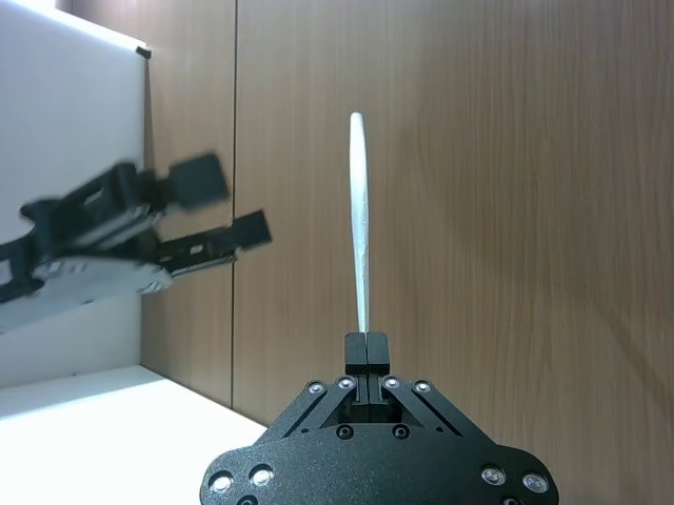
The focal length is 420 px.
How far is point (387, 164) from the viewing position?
0.418m

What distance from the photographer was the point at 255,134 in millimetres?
570

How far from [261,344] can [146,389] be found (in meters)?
0.267

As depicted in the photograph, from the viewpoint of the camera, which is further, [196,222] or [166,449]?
[196,222]

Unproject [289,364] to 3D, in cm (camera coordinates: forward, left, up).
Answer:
(52.7, 6.4, -14.3)

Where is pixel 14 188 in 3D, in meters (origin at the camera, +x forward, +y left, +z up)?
(0.669, 0.530, 0.104)

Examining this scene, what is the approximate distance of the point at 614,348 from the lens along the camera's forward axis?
28.2 cm

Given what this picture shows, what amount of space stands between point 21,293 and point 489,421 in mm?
337

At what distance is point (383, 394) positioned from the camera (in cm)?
14.6

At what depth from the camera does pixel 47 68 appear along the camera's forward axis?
693mm

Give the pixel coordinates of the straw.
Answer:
(360,222)

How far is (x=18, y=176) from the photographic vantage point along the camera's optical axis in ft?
2.201

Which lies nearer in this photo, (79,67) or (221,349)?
(221,349)

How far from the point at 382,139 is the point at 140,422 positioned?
1.651ft

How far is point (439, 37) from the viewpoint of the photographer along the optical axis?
0.376 m

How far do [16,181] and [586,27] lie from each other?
799 millimetres

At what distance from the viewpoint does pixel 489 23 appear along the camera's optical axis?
343 millimetres
